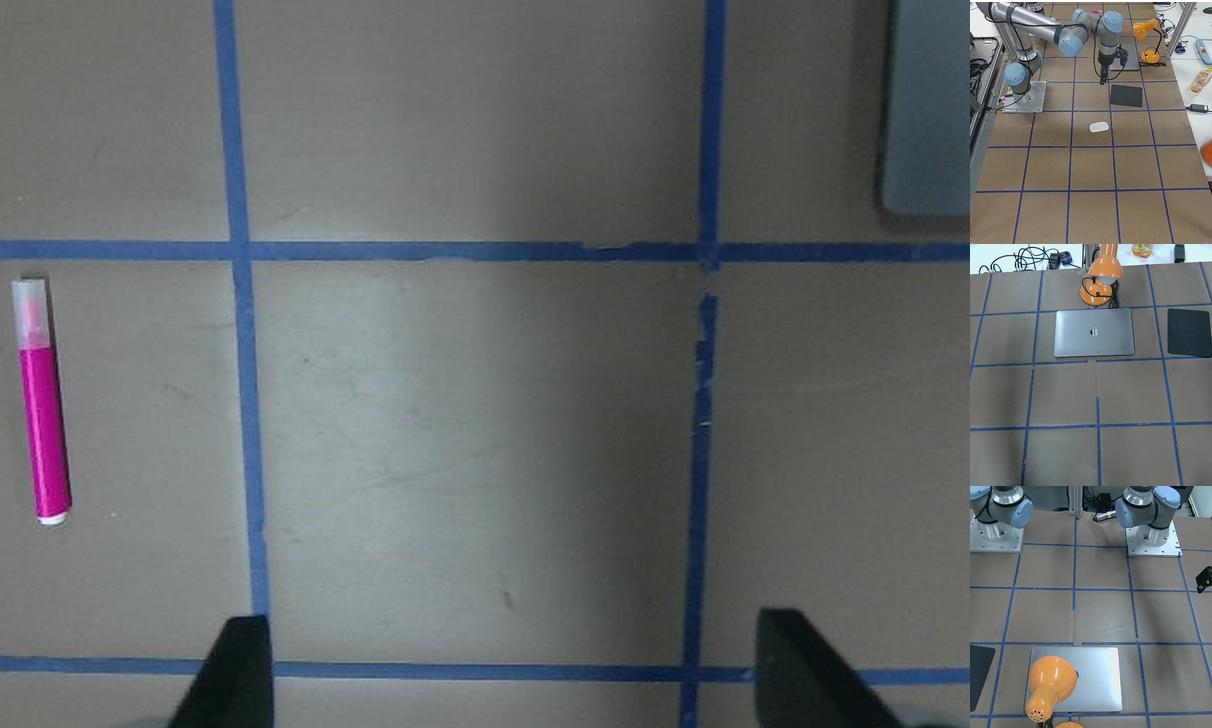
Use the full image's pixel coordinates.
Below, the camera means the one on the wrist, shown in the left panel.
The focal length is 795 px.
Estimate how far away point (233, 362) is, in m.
0.423
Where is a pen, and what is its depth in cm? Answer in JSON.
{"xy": [45, 401], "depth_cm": 42.2}
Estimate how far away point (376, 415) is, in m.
0.427
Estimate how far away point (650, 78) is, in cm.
39.1
